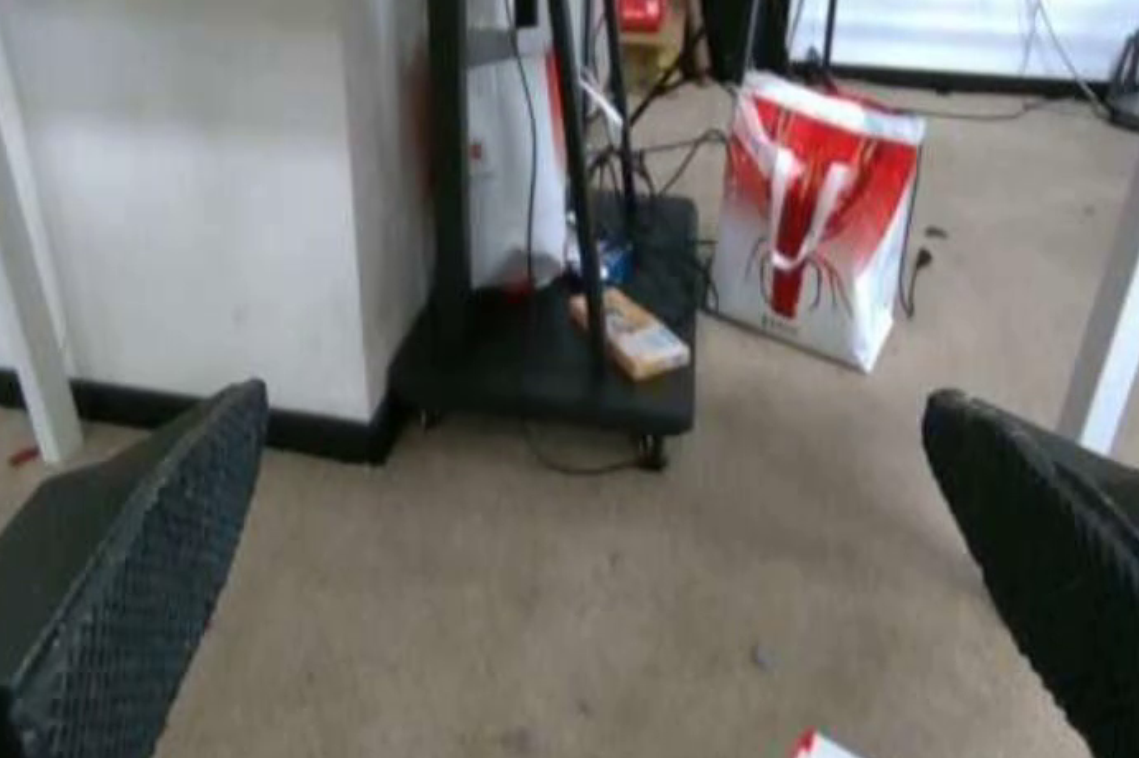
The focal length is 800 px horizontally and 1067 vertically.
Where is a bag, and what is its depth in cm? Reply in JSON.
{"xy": [820, 173], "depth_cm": 119.7}
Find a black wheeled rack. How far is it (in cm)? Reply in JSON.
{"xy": [506, 355], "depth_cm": 111.8}
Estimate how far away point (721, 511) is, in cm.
99.9
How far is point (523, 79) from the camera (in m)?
1.079
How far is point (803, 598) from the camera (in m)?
0.889
